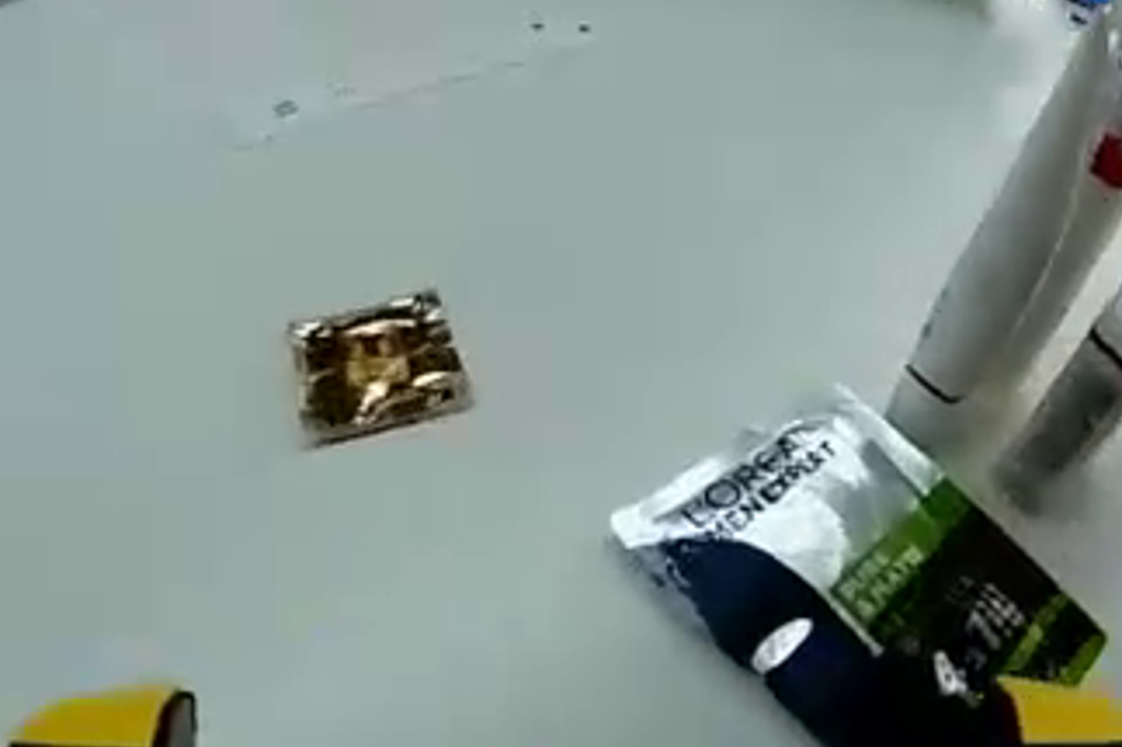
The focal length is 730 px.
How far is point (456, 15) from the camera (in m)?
0.520
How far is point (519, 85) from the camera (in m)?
0.441
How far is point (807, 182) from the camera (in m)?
0.389
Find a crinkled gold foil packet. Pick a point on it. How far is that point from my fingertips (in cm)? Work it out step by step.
Where the fingertips would meet: pixel (552, 646), depth ≈ 12.4 cm
Crinkled gold foil packet: pixel (380, 366), depth ≈ 27.7 cm
Ahead = object depth - fingertip depth = 27.7 - 12.4 = 15.3 cm
Right of the fingertips ≈ -6.9 cm
Down from the fingertips ≈ -4.9 cm
Straight-line distance = √(ahead² + right² + down²) = √(15.3² + (-6.9)² + (-4.9)²) = 17.5 cm
